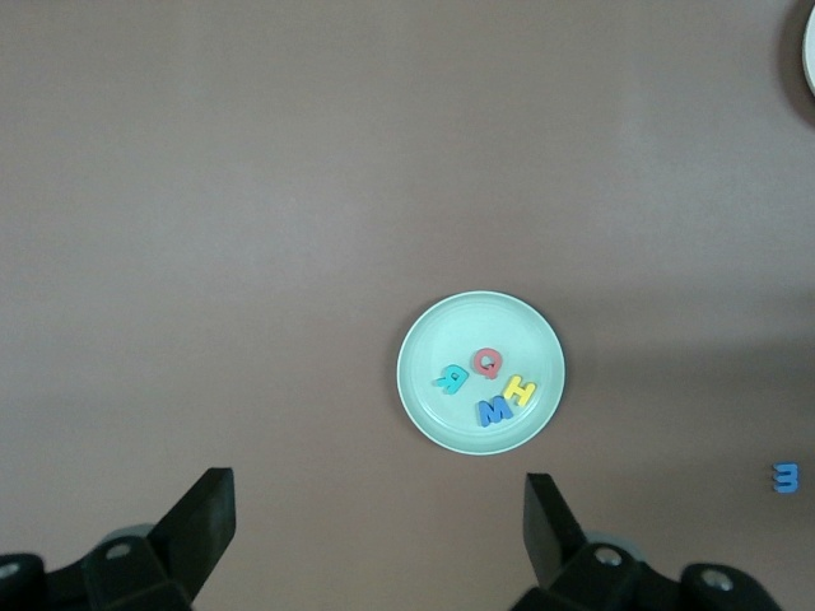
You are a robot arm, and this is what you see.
<question>Check the distance from my fingertips to the mint green plate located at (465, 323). Report lengths in cm. Digits only.</question>
<answer>44.6</answer>
